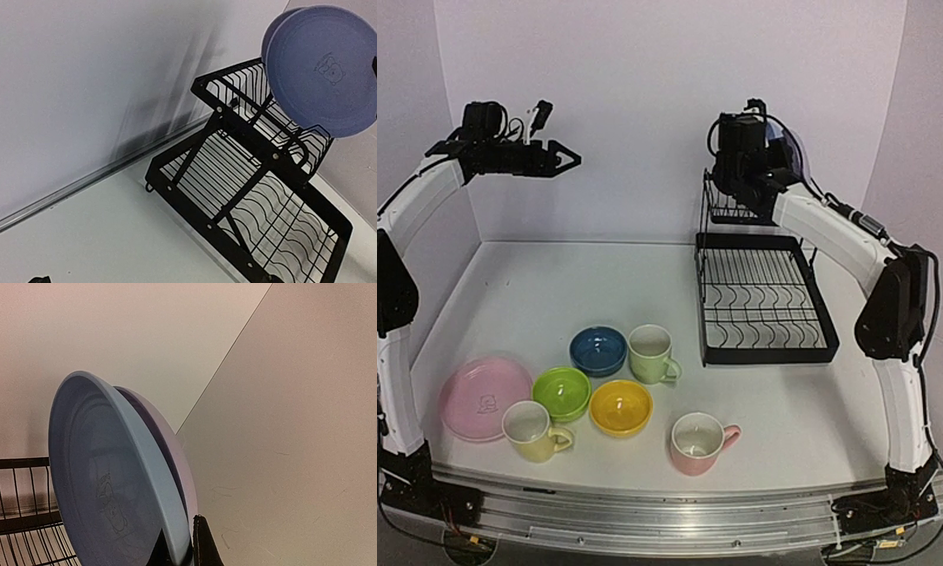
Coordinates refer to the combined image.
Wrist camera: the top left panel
(1) Which is farther out, point (35,115) or point (284,81)?
(A) point (284,81)
(B) point (35,115)
Solution: (A) point (284,81)
(2) Which is farther out, point (137,143) or point (43,266)?
(A) point (43,266)
(B) point (137,143)
Solution: (B) point (137,143)
(3) Which is farther out, point (101,121) or point (241,2)?
(A) point (241,2)
(B) point (101,121)
Solution: (A) point (241,2)
(4) Which is farther out, the blue plate @ (325,70) or point (16,64)?
(A) point (16,64)
(B) the blue plate @ (325,70)
Solution: (B) the blue plate @ (325,70)
(5) Could you work out the distance between point (35,115) and the blue plate @ (325,70)?
(A) 27.5 cm
(B) 62.0 cm
(C) 41.3 cm
(D) 18.3 cm
Solution: (C) 41.3 cm
